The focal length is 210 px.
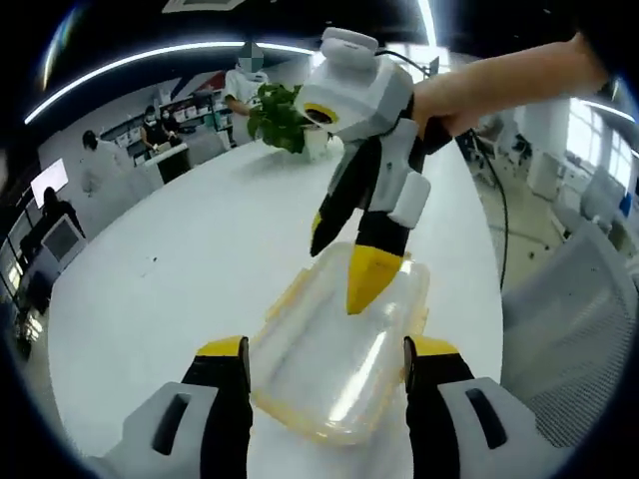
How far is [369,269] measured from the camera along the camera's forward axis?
0.422ft

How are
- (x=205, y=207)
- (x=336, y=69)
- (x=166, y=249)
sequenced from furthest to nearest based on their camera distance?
(x=205, y=207), (x=166, y=249), (x=336, y=69)

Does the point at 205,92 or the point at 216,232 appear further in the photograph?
the point at 205,92

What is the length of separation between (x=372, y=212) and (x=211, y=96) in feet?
15.13

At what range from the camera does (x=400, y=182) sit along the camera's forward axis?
0.388 ft

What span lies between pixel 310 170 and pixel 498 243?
5.982ft

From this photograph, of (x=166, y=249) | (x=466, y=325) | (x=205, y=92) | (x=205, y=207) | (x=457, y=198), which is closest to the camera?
(x=466, y=325)

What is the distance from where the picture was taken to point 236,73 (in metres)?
1.07

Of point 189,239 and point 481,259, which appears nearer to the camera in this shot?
point 481,259

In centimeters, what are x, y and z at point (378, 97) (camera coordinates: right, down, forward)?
(3.1, -8.4, 10.1)

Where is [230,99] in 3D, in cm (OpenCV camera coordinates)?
(-66.9, -98.0, 112.9)

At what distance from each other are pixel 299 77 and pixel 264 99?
5143mm

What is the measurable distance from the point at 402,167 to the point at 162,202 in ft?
2.64

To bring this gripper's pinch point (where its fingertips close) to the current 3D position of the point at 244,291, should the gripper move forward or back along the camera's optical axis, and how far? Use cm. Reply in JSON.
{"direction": "forward", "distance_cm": 14.1}

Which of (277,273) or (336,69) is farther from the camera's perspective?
(277,273)

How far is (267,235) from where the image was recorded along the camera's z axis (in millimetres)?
365

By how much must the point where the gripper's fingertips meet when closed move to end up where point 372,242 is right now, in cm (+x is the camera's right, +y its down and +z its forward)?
(3.2, -4.8, 0.5)

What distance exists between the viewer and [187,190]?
0.63 m

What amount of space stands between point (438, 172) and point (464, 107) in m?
0.51

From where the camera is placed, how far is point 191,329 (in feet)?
0.71

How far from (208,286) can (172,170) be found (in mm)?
3042

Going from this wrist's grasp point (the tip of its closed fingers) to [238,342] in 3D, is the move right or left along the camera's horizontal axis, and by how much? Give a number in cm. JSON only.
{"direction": "left", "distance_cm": 4.2}

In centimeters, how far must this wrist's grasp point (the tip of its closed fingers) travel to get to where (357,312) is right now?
2.7

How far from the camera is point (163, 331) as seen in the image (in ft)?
0.68

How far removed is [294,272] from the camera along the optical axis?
289 millimetres

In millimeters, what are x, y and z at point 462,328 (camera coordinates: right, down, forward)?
(158, 103, 192)

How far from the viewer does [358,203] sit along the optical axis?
0.20 metres
